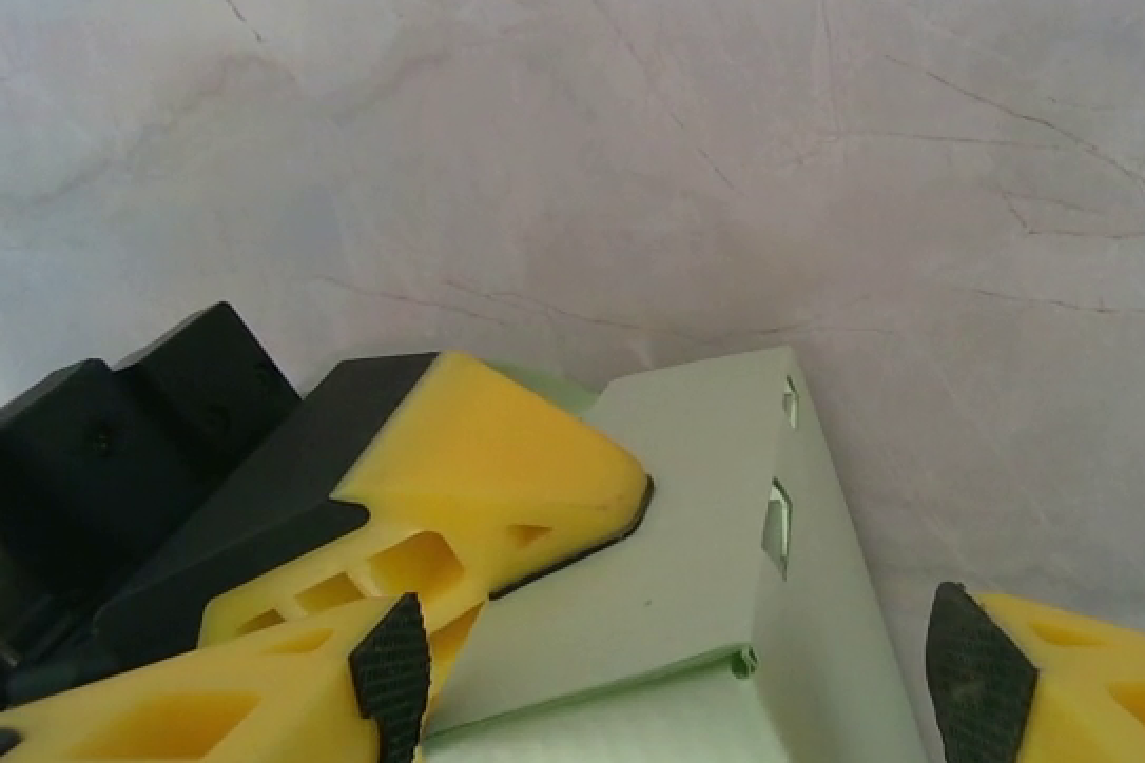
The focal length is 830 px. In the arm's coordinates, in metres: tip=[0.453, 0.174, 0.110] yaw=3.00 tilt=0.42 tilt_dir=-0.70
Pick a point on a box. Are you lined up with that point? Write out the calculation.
Box: pixel (701, 677)
Going straight down, the gripper lands at: (678, 639)
Gap right in the image: about 0.006 m
Gap up in the image: about 0.005 m (measured parallel to the ground, though from here the point appears below the landing spot)
Image right, in the arm's axes = (cos(yaw), sin(yaw)) = (cos(3.00), sin(3.00)) = (-0.990, 0.141)
Image up, in the arm's axes = (-sin(yaw), cos(yaw)) = (-0.141, -0.990)
Move = gap right * image right + gap up * image up = 0.006 * (-0.990, 0.141) + 0.005 * (-0.141, -0.990) = (-0.007, -0.004) m
Goal = tip + move = (0.453, 0.174) + (-0.007, -0.004) = (0.446, 0.170) m
Distance to move = sqrt((-0.007)^2 + (-0.004)^2) = 0.008 m
Lined up (within 0.02 m)? 0.008 < 0.02, so yes
